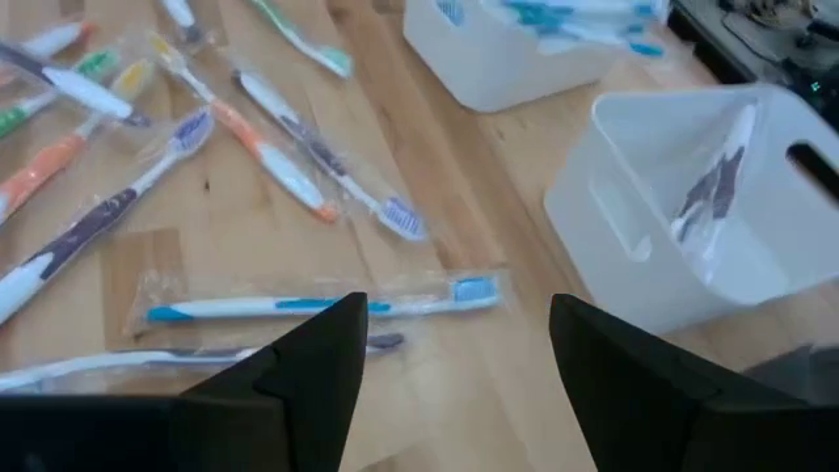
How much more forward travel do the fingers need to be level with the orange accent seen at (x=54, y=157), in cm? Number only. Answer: 14
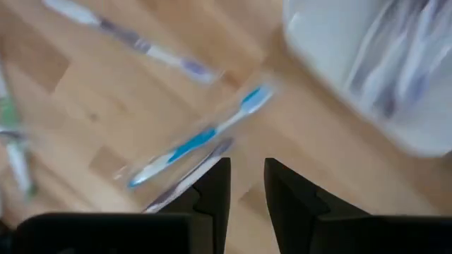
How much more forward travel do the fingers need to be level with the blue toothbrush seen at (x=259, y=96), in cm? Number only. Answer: 12
